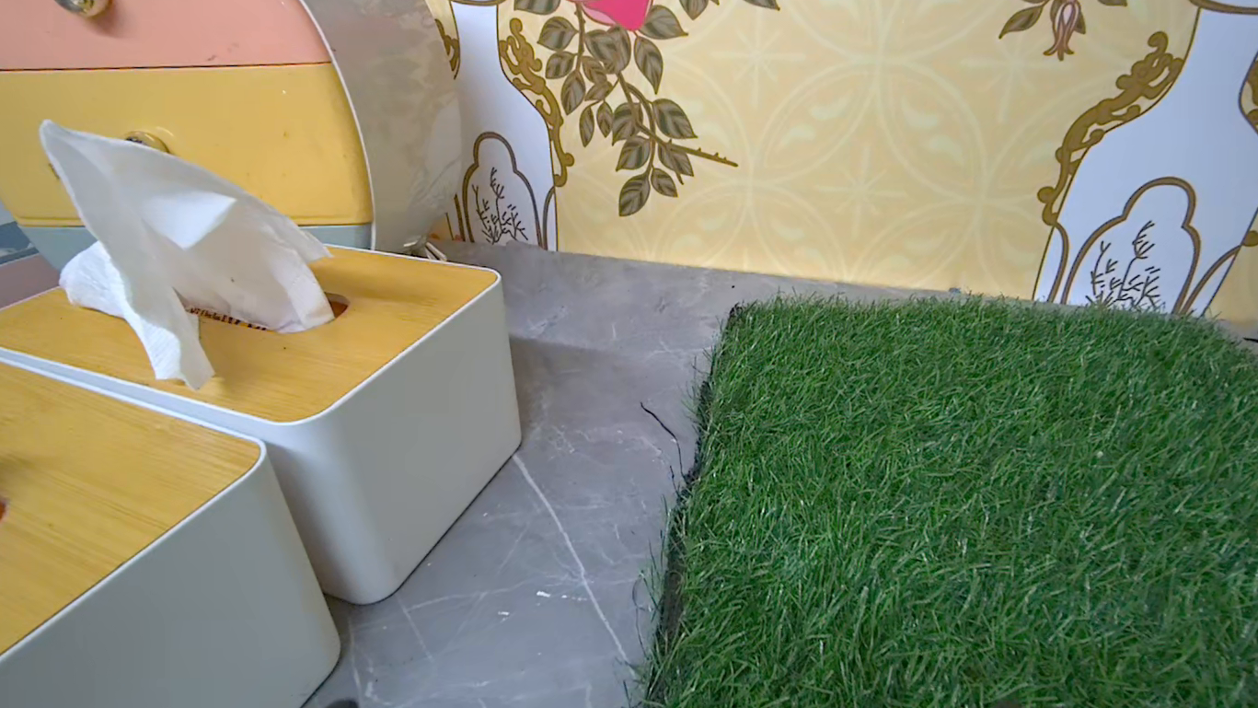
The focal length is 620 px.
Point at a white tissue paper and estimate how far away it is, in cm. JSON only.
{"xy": [191, 244], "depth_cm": 22.0}
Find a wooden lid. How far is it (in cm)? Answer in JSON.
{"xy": [99, 470], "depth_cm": 20.0}
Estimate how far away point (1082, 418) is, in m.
0.339
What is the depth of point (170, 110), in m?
0.330
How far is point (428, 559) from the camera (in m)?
0.285
